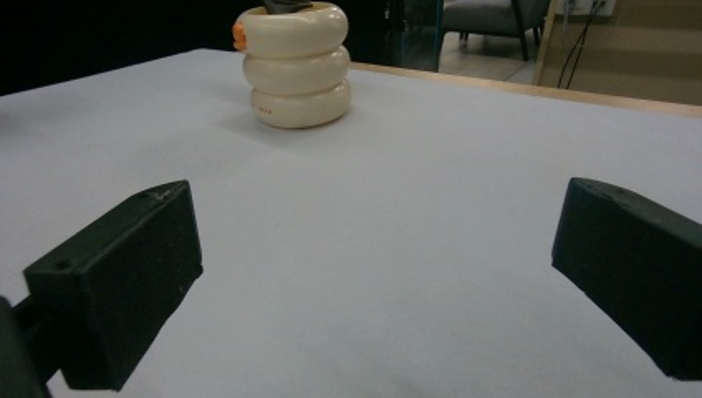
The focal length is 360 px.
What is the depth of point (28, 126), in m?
0.390
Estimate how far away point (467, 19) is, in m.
3.053
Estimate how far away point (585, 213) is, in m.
0.080
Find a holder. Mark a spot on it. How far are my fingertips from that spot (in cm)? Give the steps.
Where the fingertips would meet: pixel (378, 219), depth ≈ 11.2 cm
Holder: pixel (295, 63), depth ≈ 30.9 cm
Forward = object depth - fingertip depth = 30.9 - 11.2 = 19.7 cm
Right of the fingertips ≈ -5.6 cm
Down from the fingertips ≈ -12.2 cm
Total distance = sqrt(forward^2 + right^2 + down^2) = sqrt(19.7^2 + (-5.6)^2 + (-12.2)^2) = 23.8 cm
